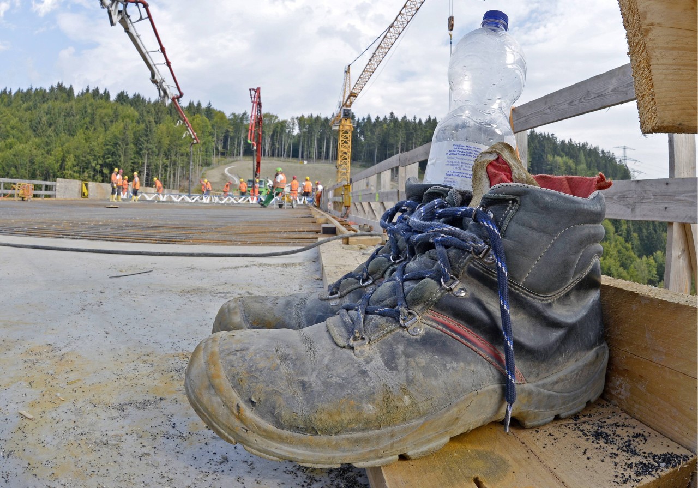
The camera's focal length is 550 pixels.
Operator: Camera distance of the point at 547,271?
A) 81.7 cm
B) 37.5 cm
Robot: B
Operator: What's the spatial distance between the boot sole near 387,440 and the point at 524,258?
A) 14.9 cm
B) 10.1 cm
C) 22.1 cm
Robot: A
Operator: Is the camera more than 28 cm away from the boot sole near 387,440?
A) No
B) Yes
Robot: B
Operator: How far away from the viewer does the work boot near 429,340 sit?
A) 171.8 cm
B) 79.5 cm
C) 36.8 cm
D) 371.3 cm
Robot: C
